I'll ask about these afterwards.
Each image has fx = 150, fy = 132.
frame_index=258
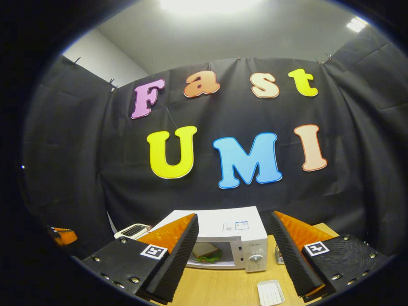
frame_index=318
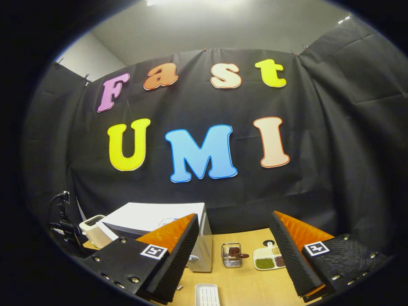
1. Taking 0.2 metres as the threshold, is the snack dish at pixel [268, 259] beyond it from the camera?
yes
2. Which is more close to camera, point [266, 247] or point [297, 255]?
point [297, 255]
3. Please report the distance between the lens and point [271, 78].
about 0.698 metres
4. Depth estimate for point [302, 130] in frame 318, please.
about 0.654 metres
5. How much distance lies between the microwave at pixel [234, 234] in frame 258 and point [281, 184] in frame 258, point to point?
about 0.447 metres
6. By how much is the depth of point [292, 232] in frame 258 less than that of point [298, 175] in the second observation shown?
0.560 metres
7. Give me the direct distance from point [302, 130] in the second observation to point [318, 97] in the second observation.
about 0.286 metres
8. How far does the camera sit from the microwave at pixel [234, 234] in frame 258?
about 0.365 metres
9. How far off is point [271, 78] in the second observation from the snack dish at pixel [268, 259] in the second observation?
about 1.066 metres
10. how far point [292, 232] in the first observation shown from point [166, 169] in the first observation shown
about 0.743 metres
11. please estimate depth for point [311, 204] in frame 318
about 0.595 metres
